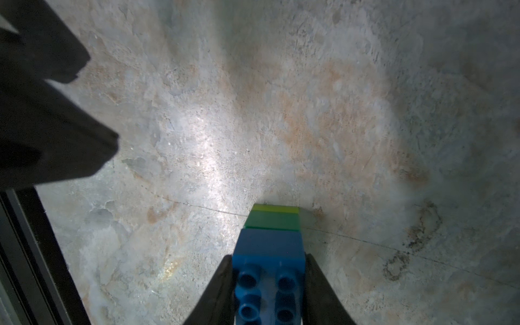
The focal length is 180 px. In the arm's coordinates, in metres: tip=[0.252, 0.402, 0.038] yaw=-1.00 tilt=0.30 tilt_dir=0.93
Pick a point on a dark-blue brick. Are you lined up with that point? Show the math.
Dark-blue brick: pixel (269, 244)
Where the gripper would land: (265, 265)
Error right in the picture ≈ 0.003 m
Error up in the picture ≈ 0.012 m
Picture right, in the arm's axes = (cos(yaw), sin(yaw)) = (cos(-1.00), sin(-1.00)) = (0.540, -0.841)
Picture up, in the arm's axes = (-sin(yaw), cos(yaw)) = (0.841, 0.540)
Move = error right × picture right + error up × picture up = 0.003 × (0.540, -0.841) + 0.012 × (0.841, 0.540) = (0.012, 0.004) m
Goal = tip + move = (0.252, 0.402) + (0.012, 0.004) = (0.264, 0.406) m
Length of the move = √(0.012² + 0.004²) = 0.013 m
Lined up (within 0.02 m)? 0.013 < 0.02, so yes
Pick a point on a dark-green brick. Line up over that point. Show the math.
Dark-green brick: pixel (271, 220)
Where the gripper would land: (265, 265)
Error right in the picture ≈ 0.003 m
Error up in the picture ≈ 0.015 m
Picture right, in the arm's axes = (cos(yaw), sin(yaw)) = (cos(-1.00), sin(-1.00)) = (0.540, -0.841)
Picture up, in the arm's axes = (-sin(yaw), cos(yaw)) = (0.841, 0.540)
Move = error right × picture right + error up × picture up = 0.003 × (0.540, -0.841) + 0.015 × (0.841, 0.540) = (0.014, 0.006) m
Goal = tip + move = (0.252, 0.402) + (0.014, 0.006) = (0.266, 0.408) m
Length of the move = √(0.014² + 0.006²) = 0.015 m
Lined up already (within 0.02 m)? 0.015 < 0.02, so yes
